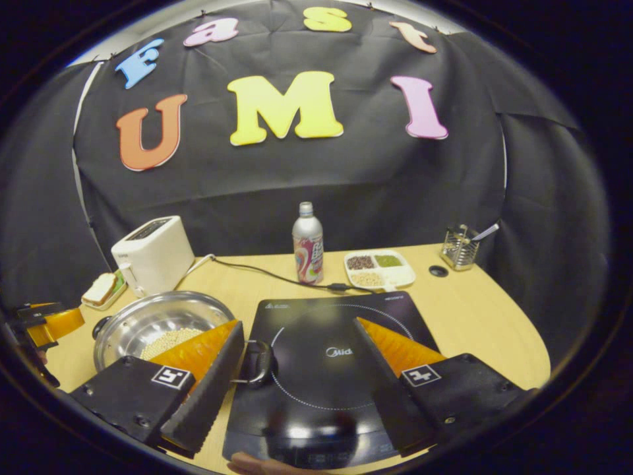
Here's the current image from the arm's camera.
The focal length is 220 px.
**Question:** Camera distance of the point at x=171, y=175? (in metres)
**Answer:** 0.530 m.

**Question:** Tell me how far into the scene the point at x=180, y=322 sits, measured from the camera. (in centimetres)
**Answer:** 30.2 cm.

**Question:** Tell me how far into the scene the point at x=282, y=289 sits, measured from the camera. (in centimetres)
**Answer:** 46.1 cm.

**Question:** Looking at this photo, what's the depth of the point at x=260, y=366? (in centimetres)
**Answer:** 19.8 cm.

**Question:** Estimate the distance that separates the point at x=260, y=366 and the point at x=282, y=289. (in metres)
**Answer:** 0.266 m.

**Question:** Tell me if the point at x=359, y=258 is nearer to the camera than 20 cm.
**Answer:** Nope.

